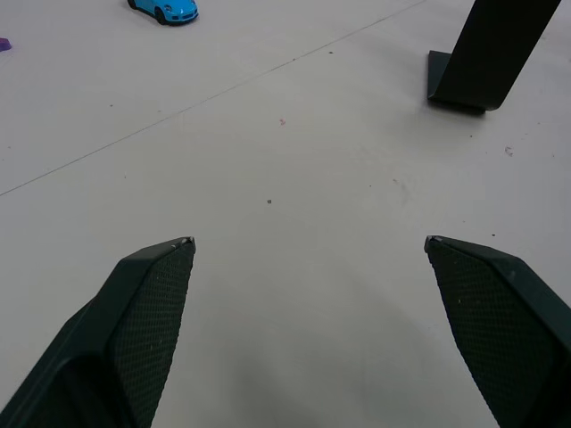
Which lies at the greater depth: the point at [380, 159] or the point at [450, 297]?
the point at [380, 159]
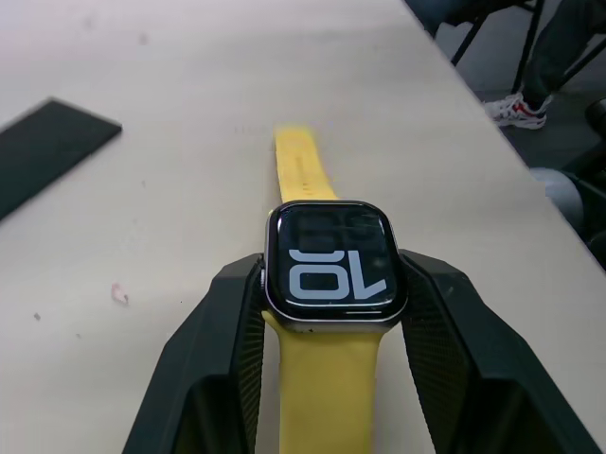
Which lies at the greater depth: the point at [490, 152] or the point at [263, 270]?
the point at [490, 152]
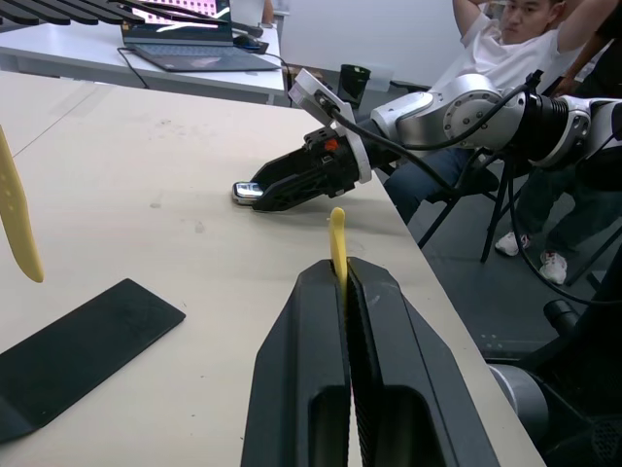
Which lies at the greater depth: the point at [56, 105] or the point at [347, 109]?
the point at [56, 105]
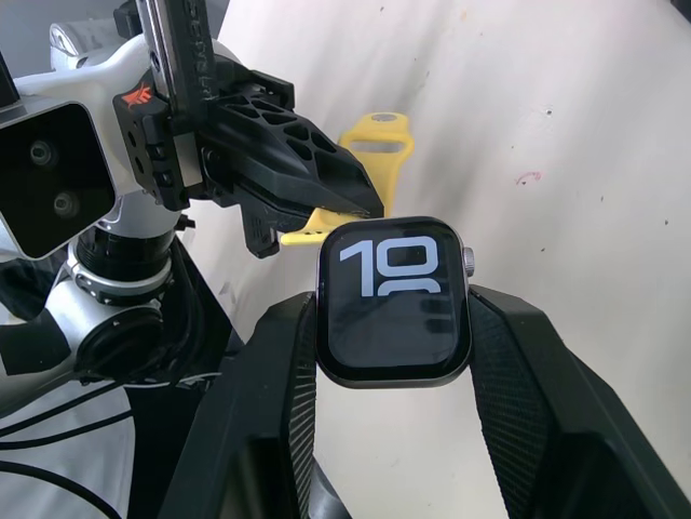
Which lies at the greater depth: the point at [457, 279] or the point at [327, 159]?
the point at [327, 159]
